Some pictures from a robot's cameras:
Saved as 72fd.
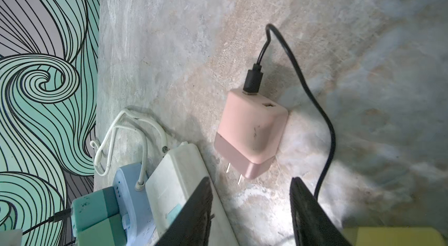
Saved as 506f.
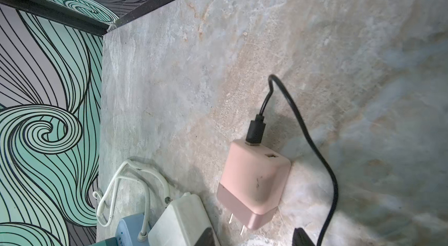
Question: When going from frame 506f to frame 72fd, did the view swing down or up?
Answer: down

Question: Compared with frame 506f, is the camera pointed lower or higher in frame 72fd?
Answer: lower

